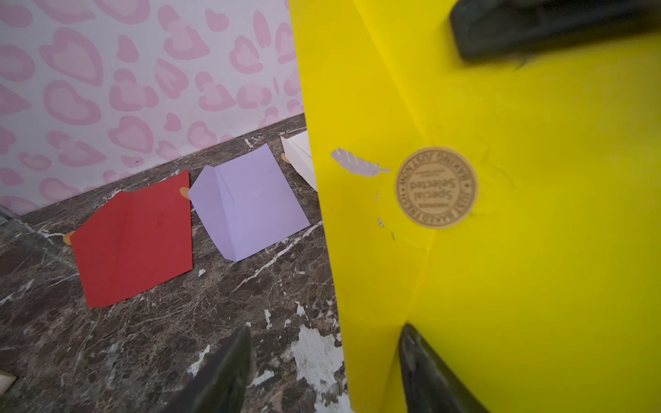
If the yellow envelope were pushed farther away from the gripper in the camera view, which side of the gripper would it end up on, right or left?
Right
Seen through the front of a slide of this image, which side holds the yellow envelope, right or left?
Right
